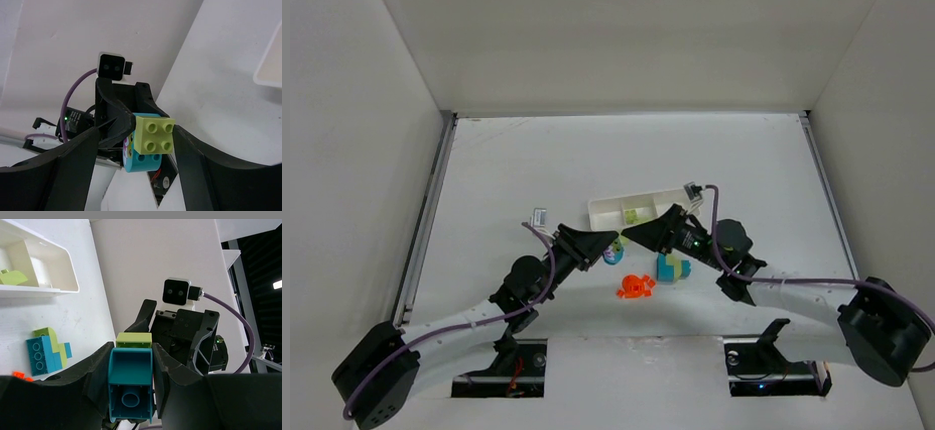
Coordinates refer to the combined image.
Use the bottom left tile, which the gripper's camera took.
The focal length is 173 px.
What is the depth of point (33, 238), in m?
0.280
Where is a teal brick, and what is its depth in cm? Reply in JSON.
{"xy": [130, 379], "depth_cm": 12.1}
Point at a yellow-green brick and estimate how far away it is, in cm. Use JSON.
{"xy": [133, 339], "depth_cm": 15.1}
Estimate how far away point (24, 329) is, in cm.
29.0
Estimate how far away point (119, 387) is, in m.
0.134
